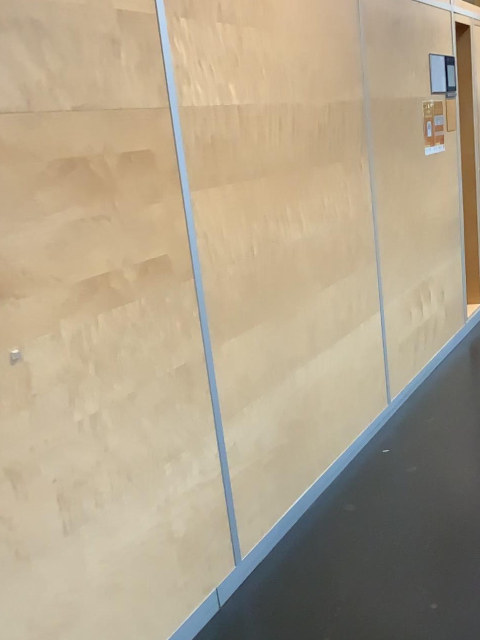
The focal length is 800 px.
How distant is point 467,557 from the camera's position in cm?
262

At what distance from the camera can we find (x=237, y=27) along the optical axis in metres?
2.68

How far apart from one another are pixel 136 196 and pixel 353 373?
5.69 ft

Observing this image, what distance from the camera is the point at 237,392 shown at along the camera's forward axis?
8.82 feet

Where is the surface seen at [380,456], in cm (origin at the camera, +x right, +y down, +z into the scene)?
(63, 61, 356)

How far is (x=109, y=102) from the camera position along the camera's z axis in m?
2.08

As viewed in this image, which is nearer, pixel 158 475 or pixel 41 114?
pixel 41 114

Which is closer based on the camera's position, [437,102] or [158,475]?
[158,475]

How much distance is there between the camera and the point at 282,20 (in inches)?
117

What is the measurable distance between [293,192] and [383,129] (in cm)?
116

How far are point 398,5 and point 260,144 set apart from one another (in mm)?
1780

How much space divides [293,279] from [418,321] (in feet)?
5.28

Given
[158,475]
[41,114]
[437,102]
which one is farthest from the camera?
[437,102]

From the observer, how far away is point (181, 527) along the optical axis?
2.39 metres

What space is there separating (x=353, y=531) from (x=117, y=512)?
3.67 ft

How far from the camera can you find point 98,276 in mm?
2037

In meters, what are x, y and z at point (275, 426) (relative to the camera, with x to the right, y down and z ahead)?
(0.13, 0.39, 2.94)

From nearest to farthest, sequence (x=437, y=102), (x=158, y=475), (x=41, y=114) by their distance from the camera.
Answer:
(x=41, y=114) → (x=158, y=475) → (x=437, y=102)

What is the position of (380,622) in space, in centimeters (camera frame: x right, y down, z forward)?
(42, 90, 234)

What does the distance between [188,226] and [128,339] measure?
448mm

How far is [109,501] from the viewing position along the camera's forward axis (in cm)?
208

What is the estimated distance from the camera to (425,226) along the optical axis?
180 inches

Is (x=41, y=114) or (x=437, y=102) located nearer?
(x=41, y=114)
